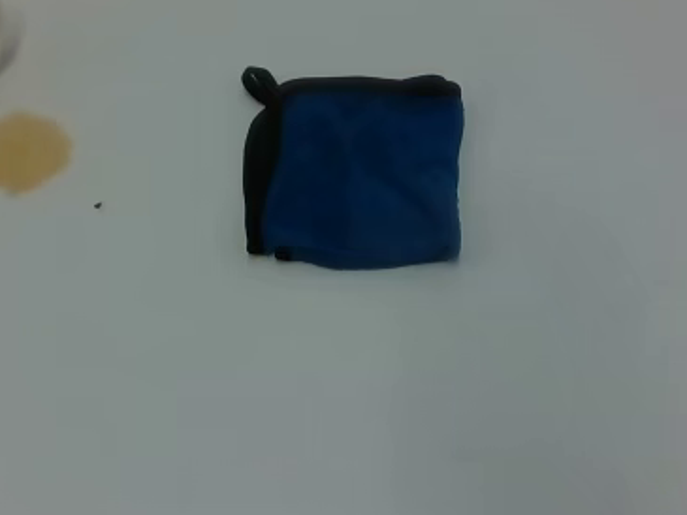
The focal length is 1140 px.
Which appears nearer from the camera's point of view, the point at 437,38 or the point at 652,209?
the point at 652,209

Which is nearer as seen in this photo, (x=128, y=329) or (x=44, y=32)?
(x=128, y=329)

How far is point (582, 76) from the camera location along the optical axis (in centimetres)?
63.1

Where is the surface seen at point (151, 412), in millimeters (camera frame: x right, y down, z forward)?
(-88, 71, 520)

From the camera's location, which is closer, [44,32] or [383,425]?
[383,425]

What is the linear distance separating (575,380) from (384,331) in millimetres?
90

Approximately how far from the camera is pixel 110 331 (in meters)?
0.543

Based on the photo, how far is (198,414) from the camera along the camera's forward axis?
0.519 m

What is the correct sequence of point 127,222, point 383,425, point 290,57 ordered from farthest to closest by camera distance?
point 290,57
point 127,222
point 383,425

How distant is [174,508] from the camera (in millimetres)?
493

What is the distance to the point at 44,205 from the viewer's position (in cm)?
58.6

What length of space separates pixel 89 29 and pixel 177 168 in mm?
115

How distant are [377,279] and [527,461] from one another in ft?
0.380

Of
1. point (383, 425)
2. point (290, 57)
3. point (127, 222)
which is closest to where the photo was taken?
point (383, 425)

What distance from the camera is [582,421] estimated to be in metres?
0.517

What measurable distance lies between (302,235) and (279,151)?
0.054 metres

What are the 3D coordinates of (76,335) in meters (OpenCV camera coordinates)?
(-0.128, 0.037, 0.543)

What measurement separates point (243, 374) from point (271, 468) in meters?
0.050

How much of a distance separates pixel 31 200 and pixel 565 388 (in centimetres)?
28.4

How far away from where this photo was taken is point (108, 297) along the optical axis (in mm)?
554

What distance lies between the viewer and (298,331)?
543 millimetres

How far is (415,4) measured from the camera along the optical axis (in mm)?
662

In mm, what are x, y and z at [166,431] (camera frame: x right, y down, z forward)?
(-80, 79, 514)
